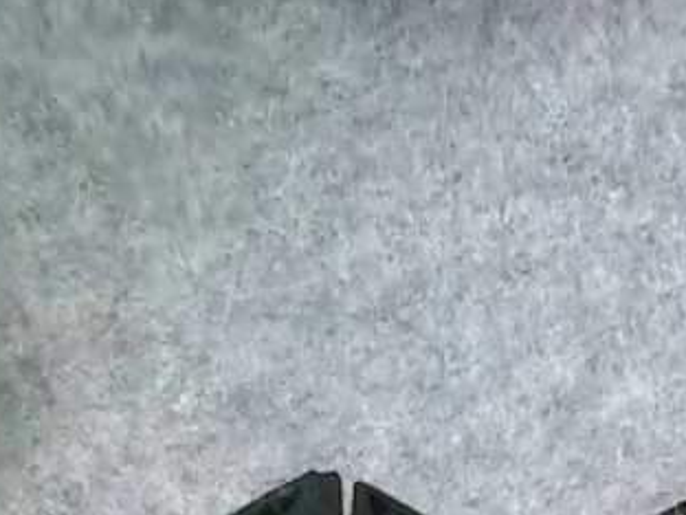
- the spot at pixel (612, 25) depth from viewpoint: 8.9 inches
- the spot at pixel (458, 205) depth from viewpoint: 9.0 inches
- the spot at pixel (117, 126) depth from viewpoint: 8.3 inches
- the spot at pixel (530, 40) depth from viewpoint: 8.8 inches
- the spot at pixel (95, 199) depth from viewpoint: 8.4 inches
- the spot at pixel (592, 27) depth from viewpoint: 8.8 inches
